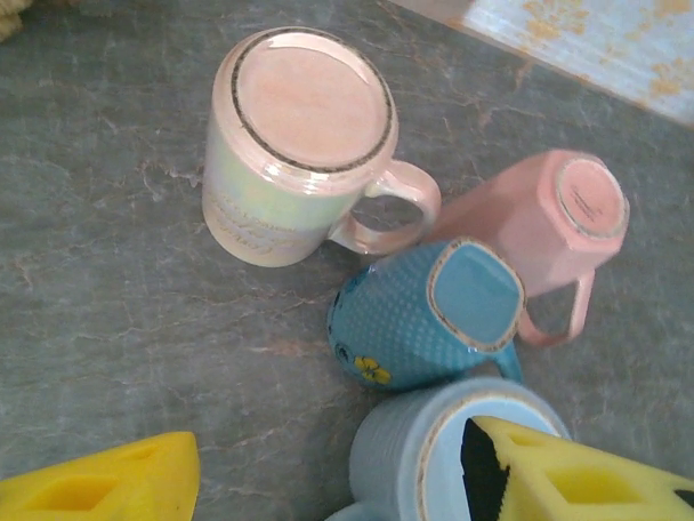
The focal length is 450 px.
Q: Judging by the photo, are the gripper fingertips left of the blue mug at (405,467) or right of it?
A: left
Q: Direction check: does moving the blue mug at (405,467) to the small pink mug at (550,214) mean going left or right in the image?
A: right
Q: Which vertical direction in the frame gets the blue mug at (405,467) over to the small pink mug at (550,214)?
A: up
Q: Does a forward move of 10 centimeters take the gripper's fingertips past the blue mug at (405,467)?
A: yes
